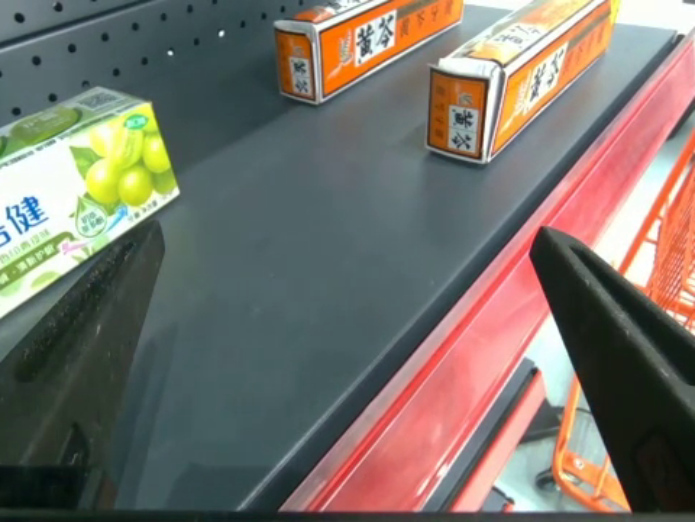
Which has more distance from the camera: the point at [47, 289] or the point at [620, 379]? Answer: the point at [47, 289]
Can you tell how far the point at [684, 442] is from the camera? Answer: 3.0 in
Compute the depth of the point at [627, 431] in camera coordinates. Answer: 3.5 in
How far is the point at [623, 358] from me, looking through this camera? Answer: 3.6 in
Is distance camera to the point at [605, 340] smaller than 3 in? (yes/no) Answer: no
What's the z-distance of the point at [659, 332] from the camera? Answer: 3.6 in
Taking depth into account, what's the distance between the point at [605, 340] and the point at [620, 379]? Answer: 0.3 in
